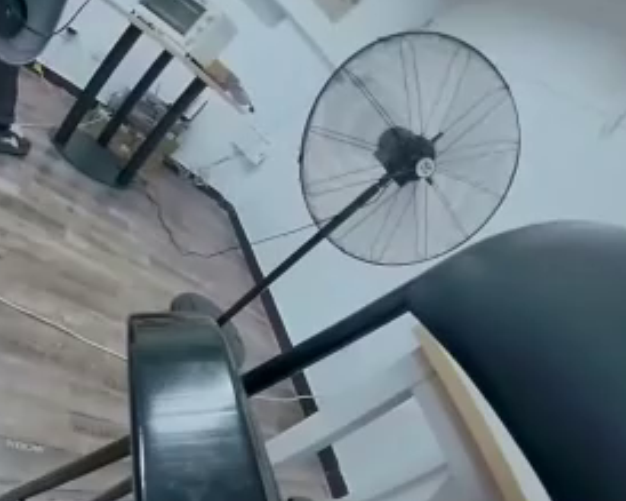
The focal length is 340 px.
Kindly provide the distance between pixel (318, 81) and pixel (352, 207). (in cm)
=> Approx. 206 cm.
Camera-to-pixel (161, 209) range (cm)?
=> Approx. 198 cm.
distance camera pixel (352, 207)
(in cm)
=> Approx. 126 cm.
Which one is farther, camera-wise: pixel (46, 241) or pixel (37, 277)?
=> Pixel (46, 241).
From the camera, how far is pixel (28, 428) (cm)?
=> Approx. 51 cm.
Between pixel (426, 442) and pixel (318, 81), what's closest to the camera?
=> Pixel (426, 442).
